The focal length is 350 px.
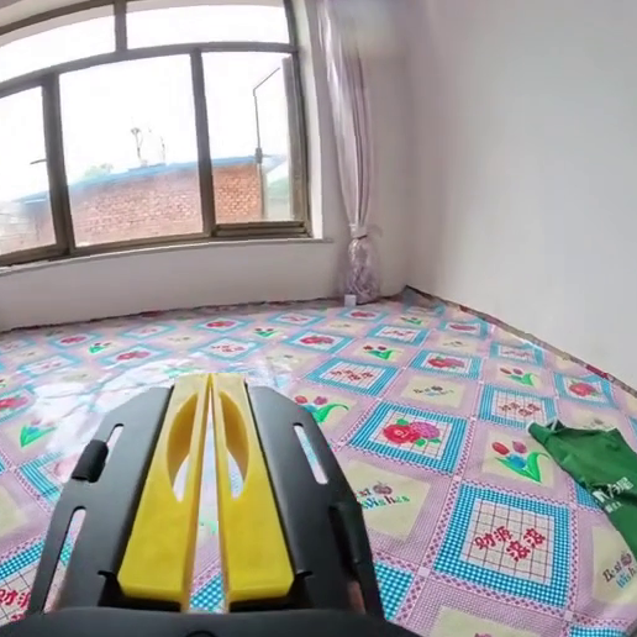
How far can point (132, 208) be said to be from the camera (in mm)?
1961

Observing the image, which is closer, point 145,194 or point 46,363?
point 46,363

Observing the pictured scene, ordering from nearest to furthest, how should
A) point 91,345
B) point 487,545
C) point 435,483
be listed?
point 487,545, point 435,483, point 91,345

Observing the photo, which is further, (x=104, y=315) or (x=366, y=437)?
(x=104, y=315)

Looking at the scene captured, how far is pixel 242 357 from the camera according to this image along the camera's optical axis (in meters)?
1.28

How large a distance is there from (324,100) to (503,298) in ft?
4.86

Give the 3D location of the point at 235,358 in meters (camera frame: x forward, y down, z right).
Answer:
(1.265, 0.147, -0.309)

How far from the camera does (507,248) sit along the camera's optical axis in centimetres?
164.6

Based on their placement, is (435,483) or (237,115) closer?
(435,483)

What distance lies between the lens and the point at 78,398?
2.892 feet

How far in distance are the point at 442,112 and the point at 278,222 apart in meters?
1.24

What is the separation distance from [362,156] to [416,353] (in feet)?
4.00

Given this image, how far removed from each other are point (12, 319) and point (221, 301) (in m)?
1.35

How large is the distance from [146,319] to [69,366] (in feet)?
2.29

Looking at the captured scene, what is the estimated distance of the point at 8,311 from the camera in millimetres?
1550

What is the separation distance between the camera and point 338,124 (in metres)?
1.96

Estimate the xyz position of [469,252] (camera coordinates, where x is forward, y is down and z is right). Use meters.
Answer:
(1.899, -0.379, 0.850)

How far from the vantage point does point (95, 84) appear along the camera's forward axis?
1.64 metres

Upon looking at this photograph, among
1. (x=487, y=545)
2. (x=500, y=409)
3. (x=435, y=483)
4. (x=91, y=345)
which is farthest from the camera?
(x=91, y=345)

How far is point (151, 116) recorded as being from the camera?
184.4cm

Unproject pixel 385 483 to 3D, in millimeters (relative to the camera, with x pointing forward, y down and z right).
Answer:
(647, 317, 149)

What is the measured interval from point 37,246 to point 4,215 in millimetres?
330

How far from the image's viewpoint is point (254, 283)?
2.12 metres
